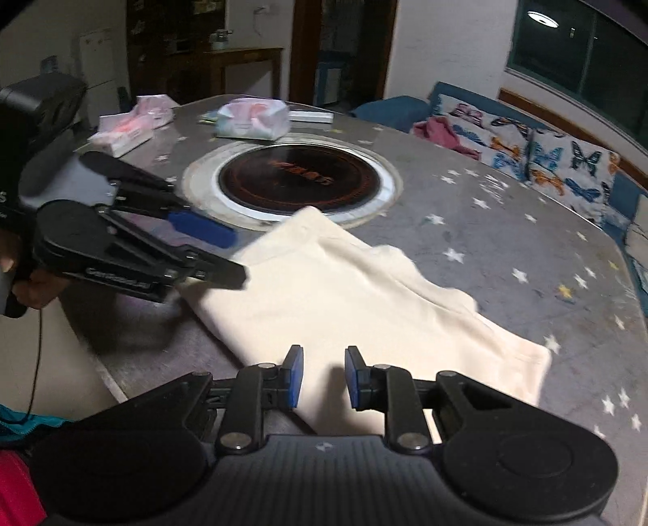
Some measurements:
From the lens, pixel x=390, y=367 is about 0.10 metres away.
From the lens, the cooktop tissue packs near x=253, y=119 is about 0.47 metres away.
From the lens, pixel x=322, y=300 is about 0.23 metres away.
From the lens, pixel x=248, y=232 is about 0.31 metres away.
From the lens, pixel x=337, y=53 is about 2.70 metres away.
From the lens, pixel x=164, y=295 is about 0.15 metres away.
